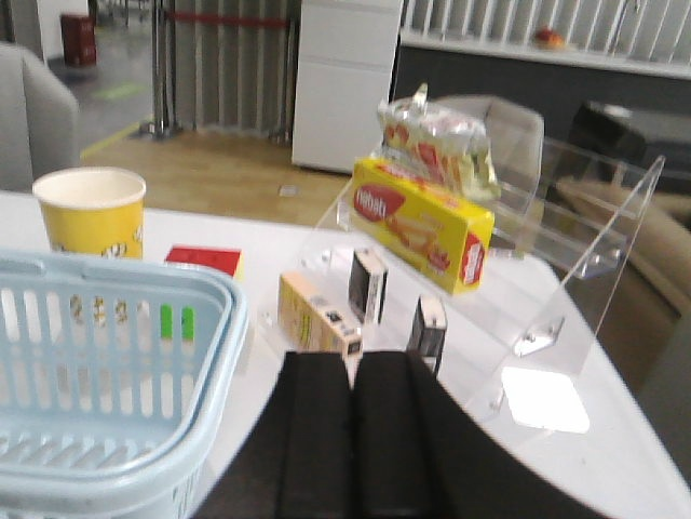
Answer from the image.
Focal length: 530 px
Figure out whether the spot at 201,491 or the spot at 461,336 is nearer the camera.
The spot at 201,491
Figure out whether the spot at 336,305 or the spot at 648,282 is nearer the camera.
The spot at 336,305
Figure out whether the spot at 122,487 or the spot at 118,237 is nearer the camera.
The spot at 122,487
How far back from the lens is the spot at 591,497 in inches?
Approximately 20.4 inches
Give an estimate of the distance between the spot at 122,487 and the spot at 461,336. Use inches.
Approximately 18.8 inches
